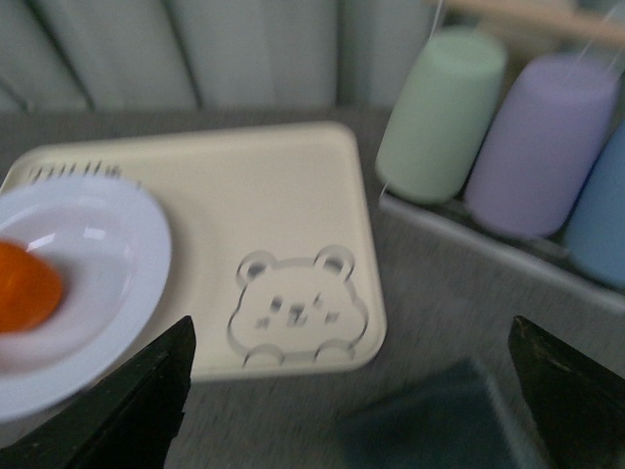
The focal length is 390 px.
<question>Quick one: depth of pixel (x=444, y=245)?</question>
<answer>Maybe 0.358m.</answer>
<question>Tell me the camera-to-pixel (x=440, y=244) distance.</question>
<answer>Around 0.359m.</answer>
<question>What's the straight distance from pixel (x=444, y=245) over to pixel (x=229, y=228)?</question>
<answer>I get 0.205m.</answer>
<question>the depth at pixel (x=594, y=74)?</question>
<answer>I'd estimate 0.225m.</answer>
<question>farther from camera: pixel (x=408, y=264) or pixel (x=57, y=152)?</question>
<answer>Pixel (x=57, y=152), it's more distant.</answer>
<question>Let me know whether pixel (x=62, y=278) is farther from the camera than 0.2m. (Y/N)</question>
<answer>Y</answer>
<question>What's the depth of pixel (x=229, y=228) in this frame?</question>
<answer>Maybe 0.380m.</answer>
